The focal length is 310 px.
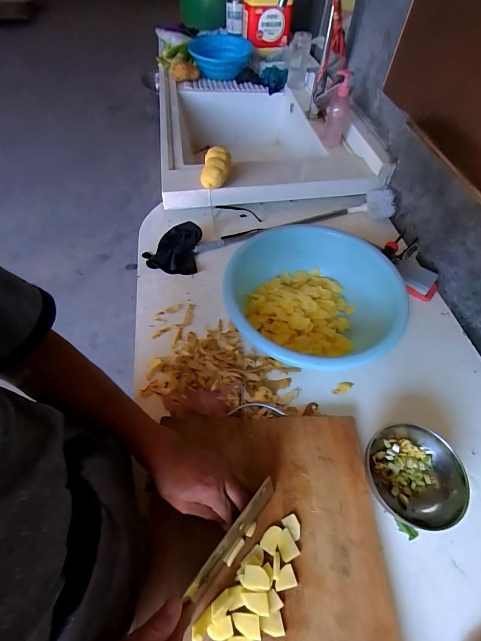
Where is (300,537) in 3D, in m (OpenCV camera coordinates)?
(0.084, 0.307, 0.443)

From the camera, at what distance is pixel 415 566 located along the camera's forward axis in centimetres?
44.6

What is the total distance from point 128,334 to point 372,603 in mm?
1387

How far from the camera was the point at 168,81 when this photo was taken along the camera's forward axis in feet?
4.235

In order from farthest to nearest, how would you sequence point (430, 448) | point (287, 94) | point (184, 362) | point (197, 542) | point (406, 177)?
point (287, 94), point (406, 177), point (184, 362), point (430, 448), point (197, 542)

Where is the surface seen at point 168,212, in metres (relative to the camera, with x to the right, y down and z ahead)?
(-0.198, -0.298, 0.861)

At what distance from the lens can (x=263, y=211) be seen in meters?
0.893

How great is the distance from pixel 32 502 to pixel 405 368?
2.008ft

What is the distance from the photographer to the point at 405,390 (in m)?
0.595

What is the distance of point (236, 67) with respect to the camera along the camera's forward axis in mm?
1274

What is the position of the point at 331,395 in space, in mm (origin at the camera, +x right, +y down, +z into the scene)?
(170, 140, 584)

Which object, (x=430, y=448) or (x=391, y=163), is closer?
(x=430, y=448)

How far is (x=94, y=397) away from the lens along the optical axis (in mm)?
426

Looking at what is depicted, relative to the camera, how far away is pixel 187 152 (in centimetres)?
132.7

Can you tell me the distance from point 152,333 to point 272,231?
344mm

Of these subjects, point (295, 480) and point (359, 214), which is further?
point (359, 214)

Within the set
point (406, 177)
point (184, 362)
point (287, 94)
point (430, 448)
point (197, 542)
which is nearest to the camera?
point (197, 542)

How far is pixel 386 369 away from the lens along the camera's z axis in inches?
24.36

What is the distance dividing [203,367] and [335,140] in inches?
34.71

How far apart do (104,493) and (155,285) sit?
0.484m

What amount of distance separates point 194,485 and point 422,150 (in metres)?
0.808

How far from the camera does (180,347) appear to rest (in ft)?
2.095

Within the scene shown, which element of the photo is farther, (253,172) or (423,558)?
(253,172)
